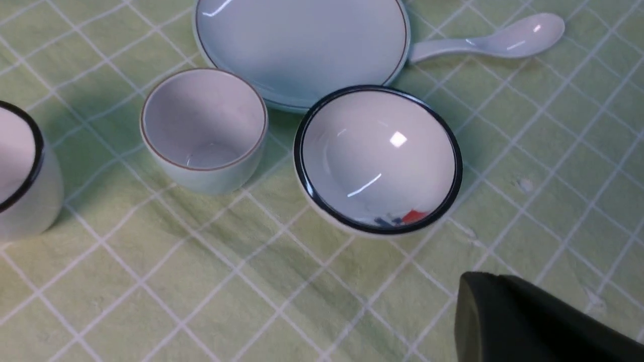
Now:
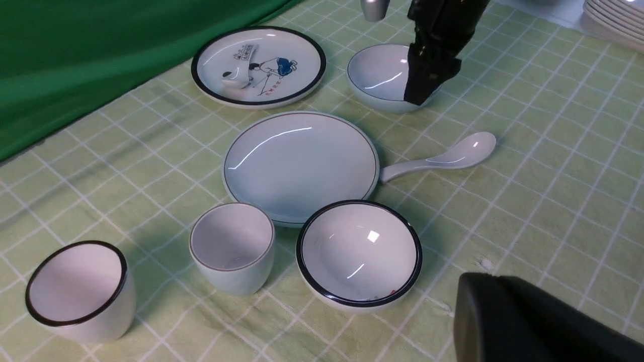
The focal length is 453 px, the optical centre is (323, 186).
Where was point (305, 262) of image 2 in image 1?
[305, 165]
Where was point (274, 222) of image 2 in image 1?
[266, 103]
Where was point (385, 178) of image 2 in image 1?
[414, 58]
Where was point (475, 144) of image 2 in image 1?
[536, 28]
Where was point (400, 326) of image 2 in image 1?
[413, 251]
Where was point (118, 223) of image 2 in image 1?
[42, 72]
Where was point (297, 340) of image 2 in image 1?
[283, 259]
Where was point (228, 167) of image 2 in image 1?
[202, 11]
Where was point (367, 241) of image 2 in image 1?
[389, 144]
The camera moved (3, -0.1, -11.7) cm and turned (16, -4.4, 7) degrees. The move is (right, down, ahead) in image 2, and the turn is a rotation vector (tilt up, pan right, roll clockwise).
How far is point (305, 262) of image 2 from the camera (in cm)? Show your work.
In image 1: (305, 165)
Lens distortion: small
With the camera's turn undone = (305, 165) rotated by (-16, 4.4, -7) degrees = (345, 293)
Shift in x = 345 - 305 = 40 px
Pixels from centre = 345 - 323 = 22 px
Depth = (focal length * move right - pixels from centre * move ahead) / shift = (453 * 3 - 22 * (-11.7)) / 40 = (1359 - (-257.4)) / 40 = 1616.4 / 40 = 40.4 cm
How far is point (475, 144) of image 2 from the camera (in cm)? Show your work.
In image 1: (536, 28)
Lens distortion: small
With the camera's turn undone = (536, 28) rotated by (-16, 4.4, -7) degrees = (552, 131)
Shift in x = 552 - 475 = 77 px
Pixels from centre = 552 - 323 = 229 px
Depth = (focal length * move right - pixels from centre * move ahead) / shift = (453 * 3 - 229 * (-11.7)) / 77 = (1359 - (-2679.3)) / 77 = 4038.3 / 77 = 52.4 cm
